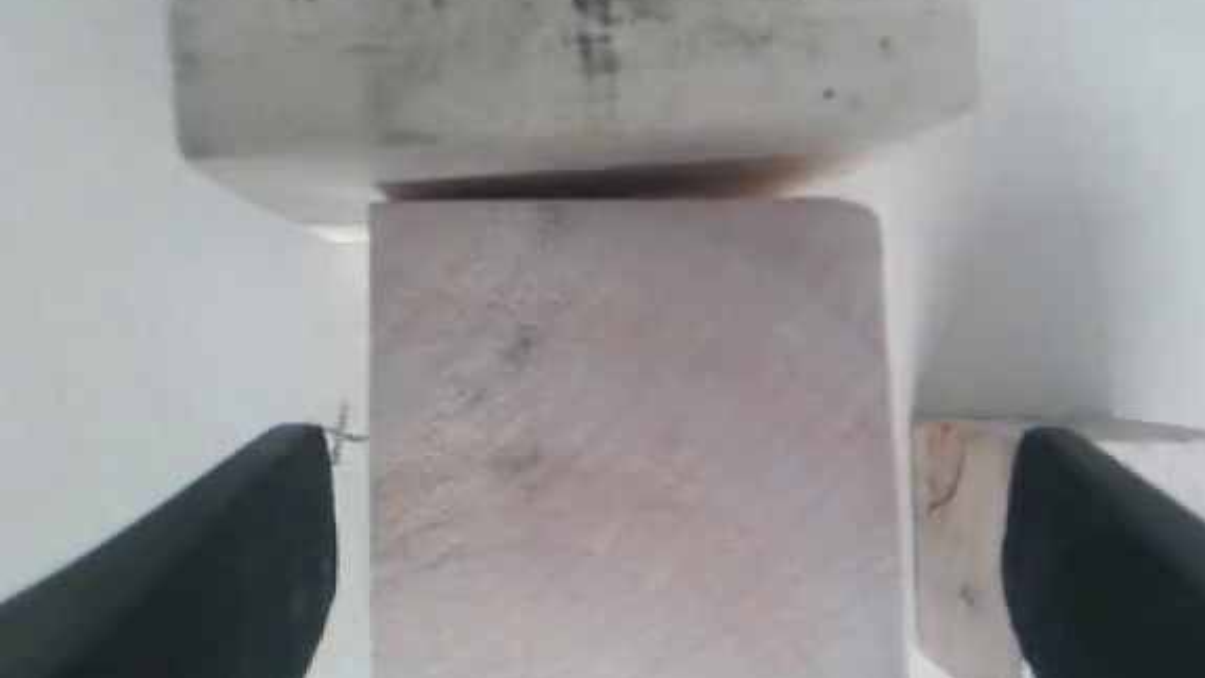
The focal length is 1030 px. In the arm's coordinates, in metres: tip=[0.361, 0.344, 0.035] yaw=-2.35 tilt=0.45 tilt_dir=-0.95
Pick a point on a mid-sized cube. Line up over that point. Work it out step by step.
Mid-sized cube: at (628, 473)
Where the gripper would land: (663, 488)
Error right in the picture ≈ -0.004 m
Error up in the picture ≈ 0.004 m
Picture right, in the arm's axes = (cos(yaw), sin(yaw)) = (cos(-2.35), sin(-2.35)) = (-0.703, -0.711)
Picture up, in the arm's axes = (-sin(yaw), cos(yaw)) = (0.711, -0.703)
Move = error right * picture right + error up * picture up = -0.004 * (-0.703, -0.711) + 0.004 * (0.711, -0.703) = (0.006, 0.000) m
Target = tip + move = (0.361, 0.344) + (0.006, 0.000) = (0.367, 0.344) m
Distance to move = sqrt(0.006^2 + 0.000^2) = 0.006 m
Lined up before the move (within 0.02 m)? 0.006 < 0.02, so yes
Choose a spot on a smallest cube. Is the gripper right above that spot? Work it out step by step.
Smallest cube: at (956, 559)
Where the gripper would land: (663, 488)
Error right in the picture ≈ 0.051 m
Error up in the picture ≈ -0.017 m
Picture right, in the arm's axes = (cos(yaw), sin(yaw)) = (cos(-2.35), sin(-2.35)) = (-0.703, -0.711)
Picture up, in the arm's axes = (-sin(yaw), cos(yaw)) = (0.711, -0.703)
Move = error right * picture right + error up * picture up = 0.051 * (-0.703, -0.711) + (-0.017) * (0.711, -0.703) = (-0.048, -0.024) m
Target = tip + move = (0.361, 0.344) + (-0.048, -0.024) = (0.313, 0.320) m
Distance to move = sqrt((-0.048)^2 + (-0.024)^2) = 0.054 m
Lined up (within 0.02 m)? 0.054 >= 0.02, so no
